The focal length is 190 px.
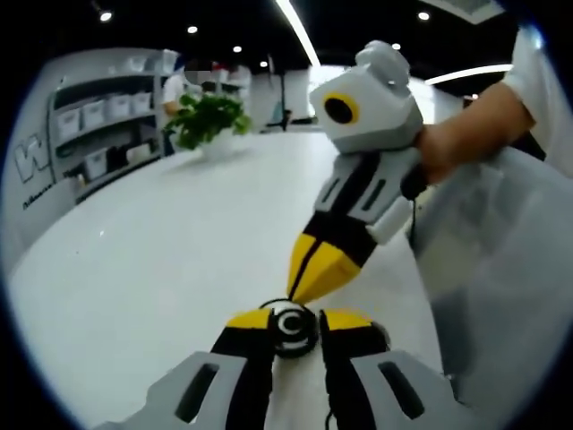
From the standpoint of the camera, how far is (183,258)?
0.22 metres

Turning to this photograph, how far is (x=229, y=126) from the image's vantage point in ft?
2.15

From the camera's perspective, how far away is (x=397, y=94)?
95 millimetres

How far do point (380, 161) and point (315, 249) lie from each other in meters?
0.08

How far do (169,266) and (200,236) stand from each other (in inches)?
2.84

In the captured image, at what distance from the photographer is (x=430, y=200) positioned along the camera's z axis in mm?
234

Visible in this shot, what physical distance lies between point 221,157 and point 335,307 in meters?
0.76

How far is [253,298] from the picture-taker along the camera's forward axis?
17.2cm

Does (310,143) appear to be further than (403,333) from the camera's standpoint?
Yes

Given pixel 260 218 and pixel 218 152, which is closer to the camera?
pixel 260 218

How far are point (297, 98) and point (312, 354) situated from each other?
17.007ft

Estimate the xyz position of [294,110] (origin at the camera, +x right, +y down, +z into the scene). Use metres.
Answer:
(0.034, -2.821, 4.339)

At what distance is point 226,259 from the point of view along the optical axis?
220 mm

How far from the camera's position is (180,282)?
182mm

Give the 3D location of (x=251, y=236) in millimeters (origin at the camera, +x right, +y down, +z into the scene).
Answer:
(-59, 22, 263)

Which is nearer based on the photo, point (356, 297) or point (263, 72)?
point (356, 297)

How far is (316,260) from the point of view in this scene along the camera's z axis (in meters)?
0.12

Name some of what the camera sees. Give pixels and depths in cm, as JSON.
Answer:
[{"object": "wheel", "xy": [290, 328], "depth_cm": 12.6}]
